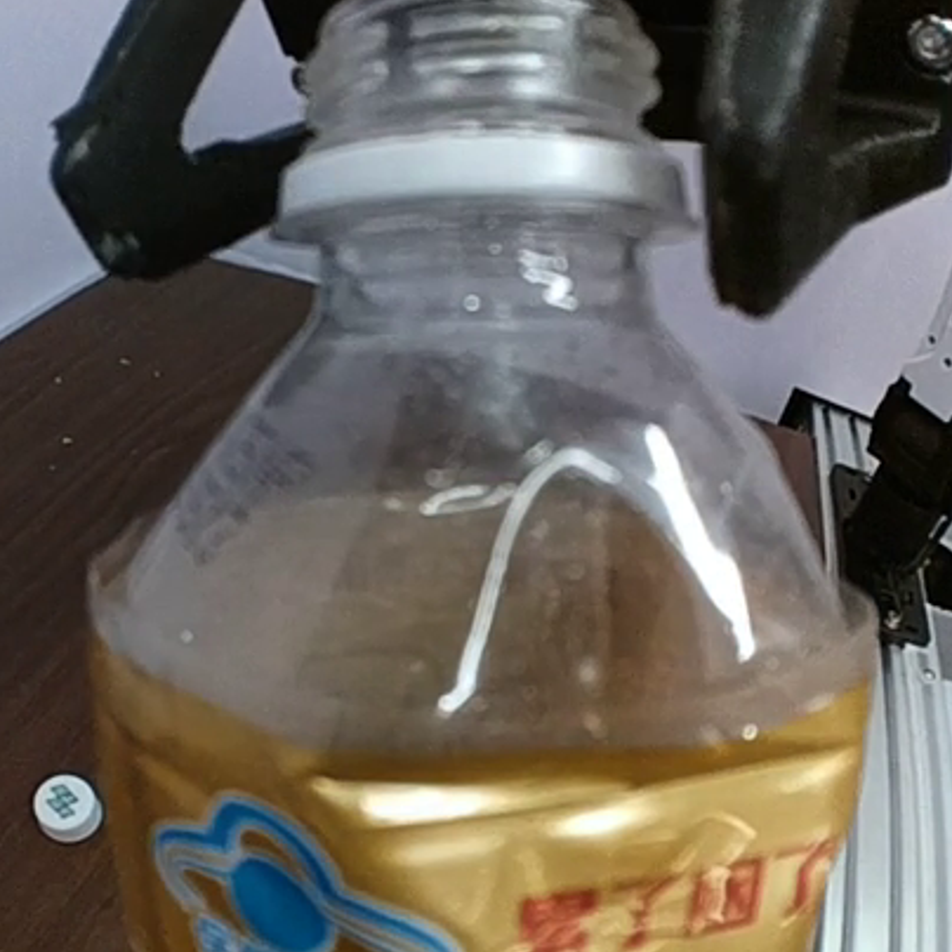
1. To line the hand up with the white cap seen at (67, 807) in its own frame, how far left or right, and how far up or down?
Move 17.0 cm to the left and 17.7 cm down.
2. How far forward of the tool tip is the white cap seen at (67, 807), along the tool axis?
Roughly 16.6 cm ahead of the tips.
